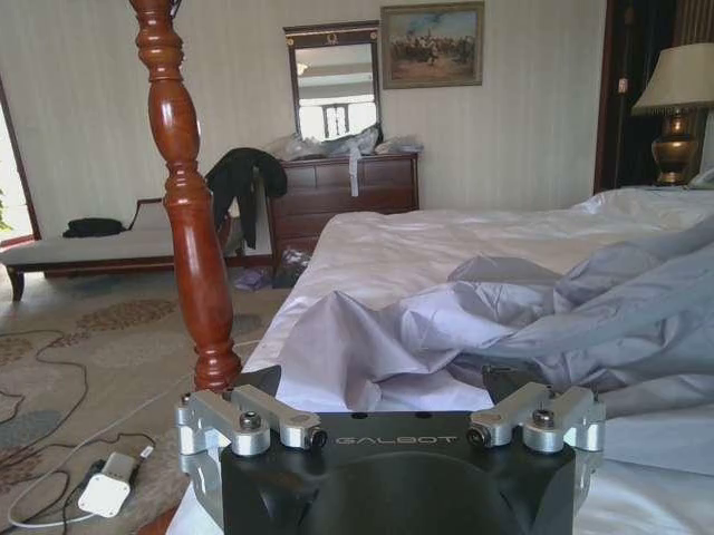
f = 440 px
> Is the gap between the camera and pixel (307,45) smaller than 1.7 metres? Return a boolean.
false
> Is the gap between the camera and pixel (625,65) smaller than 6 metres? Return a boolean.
true
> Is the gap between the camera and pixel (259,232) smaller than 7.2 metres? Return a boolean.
true
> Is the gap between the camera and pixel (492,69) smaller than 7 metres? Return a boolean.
true
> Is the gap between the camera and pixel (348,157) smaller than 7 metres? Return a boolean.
true
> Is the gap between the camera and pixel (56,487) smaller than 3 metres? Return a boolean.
true
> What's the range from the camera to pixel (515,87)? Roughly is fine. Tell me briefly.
3.6 metres.
